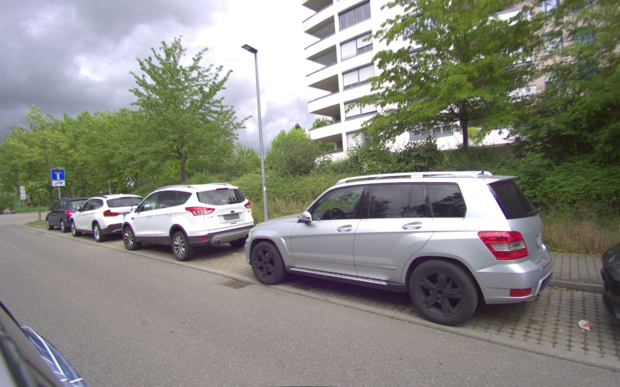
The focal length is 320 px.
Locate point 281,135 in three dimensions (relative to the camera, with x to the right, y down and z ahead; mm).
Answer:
(-4523, -10662, 62211)

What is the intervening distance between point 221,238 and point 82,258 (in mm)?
3975

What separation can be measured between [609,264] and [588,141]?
4.38 metres

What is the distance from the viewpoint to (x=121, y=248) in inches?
366

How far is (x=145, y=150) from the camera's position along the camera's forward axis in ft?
53.3

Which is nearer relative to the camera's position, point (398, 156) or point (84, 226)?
point (398, 156)

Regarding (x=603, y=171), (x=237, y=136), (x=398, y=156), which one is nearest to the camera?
(x=603, y=171)

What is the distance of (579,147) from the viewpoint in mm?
7595

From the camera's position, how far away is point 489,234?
3.20 metres

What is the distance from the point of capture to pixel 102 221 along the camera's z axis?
10493 mm

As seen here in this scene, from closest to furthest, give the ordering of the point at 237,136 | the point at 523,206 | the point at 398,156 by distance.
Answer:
the point at 523,206, the point at 398,156, the point at 237,136

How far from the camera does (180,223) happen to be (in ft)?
23.3

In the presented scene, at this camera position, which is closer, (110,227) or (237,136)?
(110,227)

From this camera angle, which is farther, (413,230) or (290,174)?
(290,174)

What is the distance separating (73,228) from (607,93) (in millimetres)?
16877

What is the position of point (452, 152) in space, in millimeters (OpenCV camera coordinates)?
(4366, -1163, 9576)

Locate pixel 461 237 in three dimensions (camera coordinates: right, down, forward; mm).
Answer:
(1604, 448, 3311)

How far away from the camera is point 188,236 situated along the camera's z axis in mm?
6968

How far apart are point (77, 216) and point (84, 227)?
3.05 ft

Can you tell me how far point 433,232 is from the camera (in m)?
3.50

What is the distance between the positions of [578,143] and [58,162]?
2346 cm

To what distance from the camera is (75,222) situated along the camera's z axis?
12.3 m

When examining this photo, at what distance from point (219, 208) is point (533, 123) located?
778 cm
